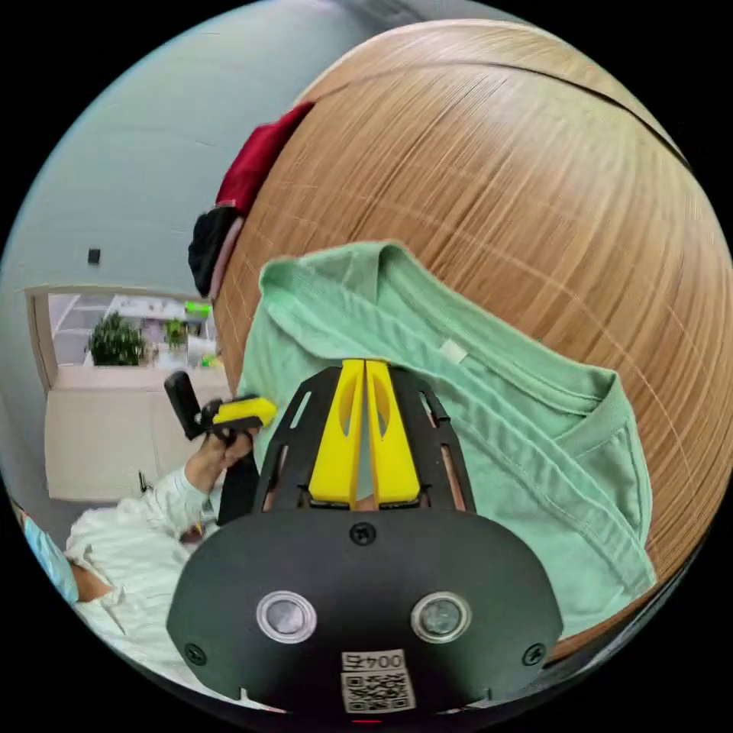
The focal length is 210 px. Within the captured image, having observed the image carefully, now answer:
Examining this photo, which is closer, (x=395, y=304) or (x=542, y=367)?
(x=542, y=367)

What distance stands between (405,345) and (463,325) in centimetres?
5.3

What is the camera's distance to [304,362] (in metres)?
0.26

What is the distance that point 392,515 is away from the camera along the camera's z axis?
4.8cm

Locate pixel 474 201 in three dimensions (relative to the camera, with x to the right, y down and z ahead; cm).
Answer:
(9.1, -14.4, 13.5)

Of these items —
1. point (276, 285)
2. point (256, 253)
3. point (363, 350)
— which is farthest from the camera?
point (256, 253)

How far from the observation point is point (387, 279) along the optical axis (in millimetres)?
194

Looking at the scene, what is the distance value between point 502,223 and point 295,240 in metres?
0.29

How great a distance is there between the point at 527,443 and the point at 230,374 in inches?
24.36

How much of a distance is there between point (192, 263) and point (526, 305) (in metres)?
1.04

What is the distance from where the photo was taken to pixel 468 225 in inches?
5.58

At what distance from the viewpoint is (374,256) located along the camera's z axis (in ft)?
0.60

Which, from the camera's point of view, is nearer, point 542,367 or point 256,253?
point 542,367

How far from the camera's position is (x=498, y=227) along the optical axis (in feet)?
0.41

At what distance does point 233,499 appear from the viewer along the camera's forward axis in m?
0.43

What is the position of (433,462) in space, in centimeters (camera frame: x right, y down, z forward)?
(2.2, 3.2, 6.8)

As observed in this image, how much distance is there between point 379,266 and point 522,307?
135 millimetres

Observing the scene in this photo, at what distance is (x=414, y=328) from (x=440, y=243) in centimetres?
7.9

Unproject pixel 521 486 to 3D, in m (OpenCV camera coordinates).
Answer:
(0.113, 0.086, 0.119)

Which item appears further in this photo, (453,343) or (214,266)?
(214,266)

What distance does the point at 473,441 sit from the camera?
142mm

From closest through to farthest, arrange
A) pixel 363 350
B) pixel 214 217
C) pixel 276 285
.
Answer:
pixel 363 350
pixel 276 285
pixel 214 217

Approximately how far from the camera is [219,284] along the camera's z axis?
0.62 metres
